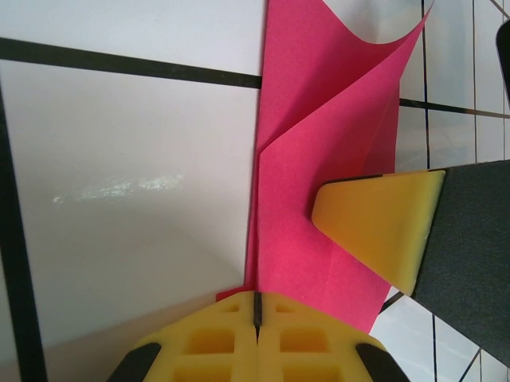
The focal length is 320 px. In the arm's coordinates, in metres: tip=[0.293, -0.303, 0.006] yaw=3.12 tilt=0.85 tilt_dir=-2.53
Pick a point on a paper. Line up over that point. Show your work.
Paper: pixel (328, 113)
Going straight down, the gripper lands at: (249, 304)
Gap right in the image ~ 0.038 m
Gap up in the image ~ 0.064 m
Image right, in the arm's axes = (cos(yaw), sin(yaw)) = (cos(3.12), sin(3.12)) = (-1.000, 0.022)
Image up, in the arm's axes = (-sin(yaw), cos(yaw)) = (-0.022, -1.000)
Move = gap right * image right + gap up * image up = 0.038 * (-1.000, 0.022) + 0.064 * (-0.022, -1.000) = (-0.039, -0.063) m
Goal = tip + move = (0.293, -0.303) + (-0.039, -0.063) = (0.254, -0.366) m
Length of the move = sqrt((-0.039)**2 + (-0.063)**2) = 0.074 m
Lined up before moving (within 0.02 m)? 0.074 >= 0.02, so no
